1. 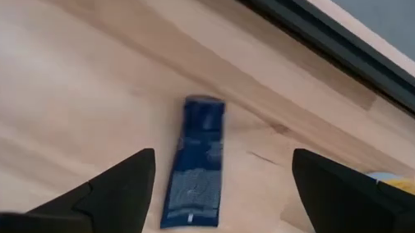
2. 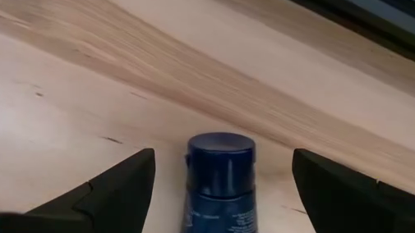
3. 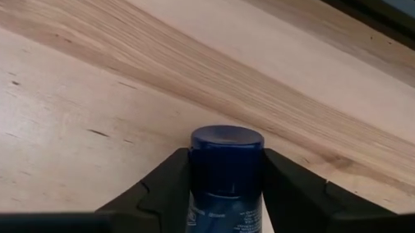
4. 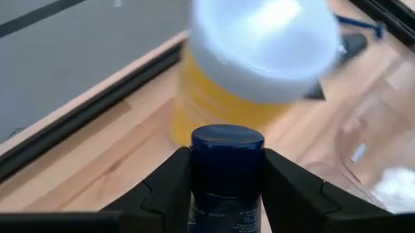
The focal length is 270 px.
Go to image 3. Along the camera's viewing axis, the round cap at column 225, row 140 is 9.7 cm out.
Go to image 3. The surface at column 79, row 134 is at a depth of 11.1 cm.
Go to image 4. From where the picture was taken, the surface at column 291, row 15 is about 18.1 cm away.
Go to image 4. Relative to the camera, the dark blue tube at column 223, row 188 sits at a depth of 9.6 cm.
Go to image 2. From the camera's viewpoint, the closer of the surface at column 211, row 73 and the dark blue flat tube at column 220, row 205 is the dark blue flat tube at column 220, row 205.
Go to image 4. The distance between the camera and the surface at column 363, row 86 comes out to 46.2 cm.
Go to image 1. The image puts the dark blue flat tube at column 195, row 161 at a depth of 18.0 cm.
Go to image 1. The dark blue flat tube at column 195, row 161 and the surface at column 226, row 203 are 5.4 cm apart.
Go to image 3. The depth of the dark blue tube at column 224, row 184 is 9.5 cm.
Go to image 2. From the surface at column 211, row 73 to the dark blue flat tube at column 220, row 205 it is 5.9 cm.
